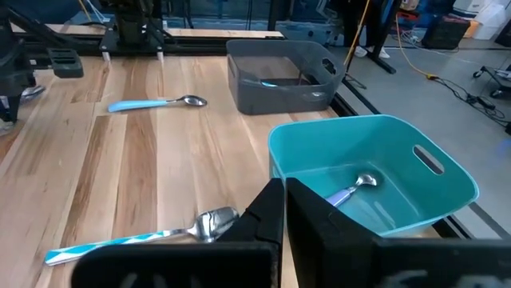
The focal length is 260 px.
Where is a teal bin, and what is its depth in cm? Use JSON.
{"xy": [323, 150], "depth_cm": 34.8}
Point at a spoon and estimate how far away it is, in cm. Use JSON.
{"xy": [215, 220], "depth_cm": 26.9}
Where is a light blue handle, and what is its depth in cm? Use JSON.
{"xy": [132, 104], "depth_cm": 41.4}
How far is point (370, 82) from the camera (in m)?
2.61
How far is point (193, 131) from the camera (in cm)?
39.8
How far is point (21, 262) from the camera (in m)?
0.23
